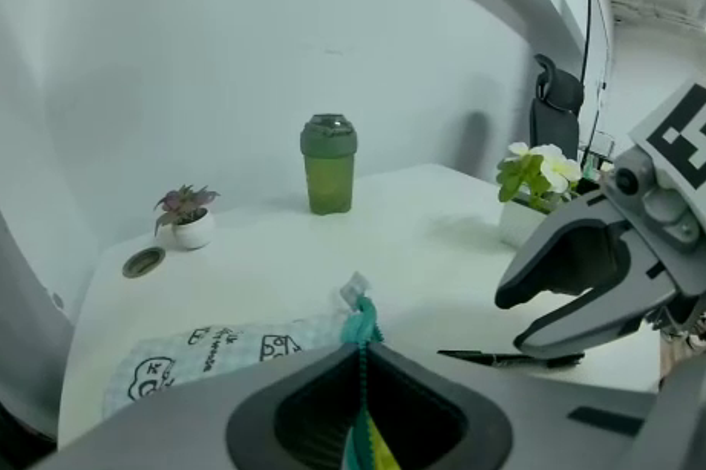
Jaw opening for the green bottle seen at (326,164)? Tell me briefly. The green bottle seen at (326,164) measures 7.3 cm across.
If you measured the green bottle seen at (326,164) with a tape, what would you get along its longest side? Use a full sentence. The true length of the green bottle seen at (326,164), not its pixel size, is 15.4 cm.
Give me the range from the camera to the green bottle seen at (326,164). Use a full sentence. The range from the camera to the green bottle seen at (326,164) is 32.7 cm.
